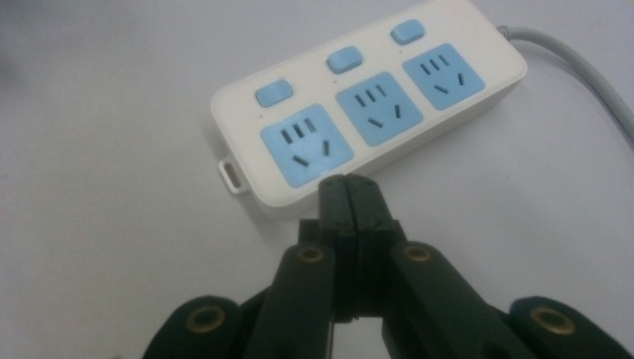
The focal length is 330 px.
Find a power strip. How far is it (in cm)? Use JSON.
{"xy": [322, 117], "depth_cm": 16.1}
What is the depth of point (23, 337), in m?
0.146
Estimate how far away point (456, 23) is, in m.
0.189
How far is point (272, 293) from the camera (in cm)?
6.1
